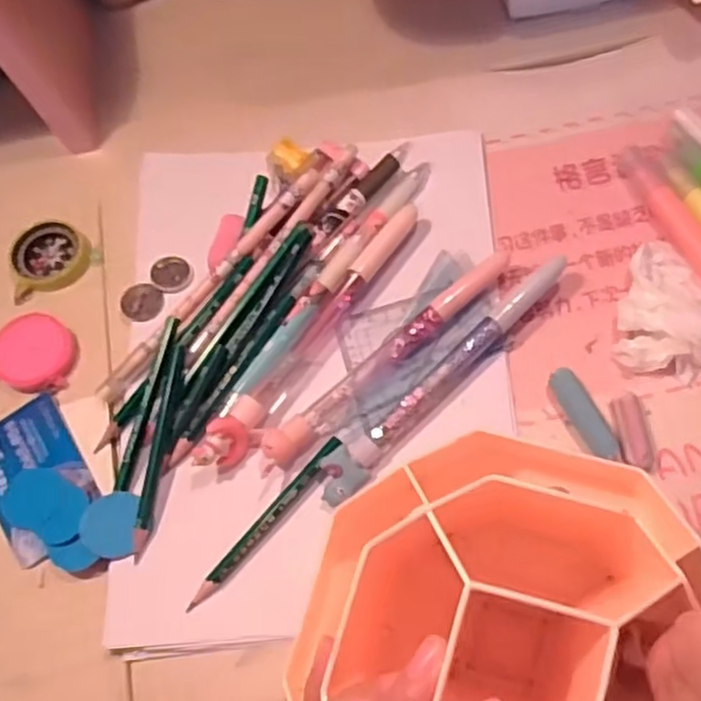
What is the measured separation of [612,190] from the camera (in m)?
0.420

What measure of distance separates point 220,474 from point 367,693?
0.193 m

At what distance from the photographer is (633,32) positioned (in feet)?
1.553

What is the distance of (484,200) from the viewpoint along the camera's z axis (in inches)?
17.03

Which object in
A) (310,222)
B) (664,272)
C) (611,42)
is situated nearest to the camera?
(664,272)

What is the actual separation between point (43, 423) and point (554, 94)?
37.2 centimetres

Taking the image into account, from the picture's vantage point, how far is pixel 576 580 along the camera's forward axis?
30.3 cm

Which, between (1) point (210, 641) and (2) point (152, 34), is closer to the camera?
(1) point (210, 641)

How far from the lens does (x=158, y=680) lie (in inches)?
13.50

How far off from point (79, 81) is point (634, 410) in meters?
0.405

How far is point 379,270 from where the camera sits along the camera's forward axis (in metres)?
0.413

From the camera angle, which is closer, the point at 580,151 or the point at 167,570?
the point at 167,570

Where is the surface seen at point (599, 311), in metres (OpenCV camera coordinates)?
(0.144, -0.020, 0.386)

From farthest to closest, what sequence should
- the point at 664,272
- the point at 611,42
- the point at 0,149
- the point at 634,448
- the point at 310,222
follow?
1. the point at 0,149
2. the point at 611,42
3. the point at 310,222
4. the point at 664,272
5. the point at 634,448

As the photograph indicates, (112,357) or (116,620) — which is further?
(112,357)

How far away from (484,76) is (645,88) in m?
0.106

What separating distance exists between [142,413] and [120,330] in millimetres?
68

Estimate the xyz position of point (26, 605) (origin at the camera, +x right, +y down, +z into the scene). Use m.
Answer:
(-0.163, 0.135, 0.372)

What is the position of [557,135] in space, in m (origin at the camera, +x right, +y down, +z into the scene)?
(0.134, -0.132, 0.448)

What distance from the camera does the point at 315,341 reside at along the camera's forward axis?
0.402 m

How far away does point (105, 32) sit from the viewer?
558 mm

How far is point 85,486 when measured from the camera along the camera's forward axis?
39.1cm

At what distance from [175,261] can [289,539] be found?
184 mm
